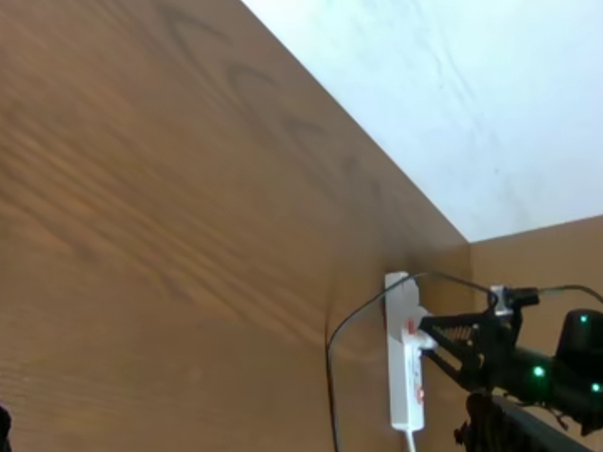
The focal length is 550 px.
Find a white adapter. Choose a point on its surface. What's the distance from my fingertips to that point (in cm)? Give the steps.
Where the fingertips would meet: pixel (241, 423), depth ≈ 9.5 cm
White adapter: pixel (407, 340), depth ≈ 71.7 cm
Forward = object depth − fingertip depth = 71.7 − 9.5 = 62.2 cm
Right of the fingertips ≈ 21.3 cm
Down from the fingertips ≈ 11.1 cm
Total distance = √(forward² + right² + down²) = √(62.2² + 21.3² + 11.1²) = 66.7 cm
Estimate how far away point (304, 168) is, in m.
0.65
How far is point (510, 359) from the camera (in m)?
0.62
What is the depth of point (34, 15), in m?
0.38
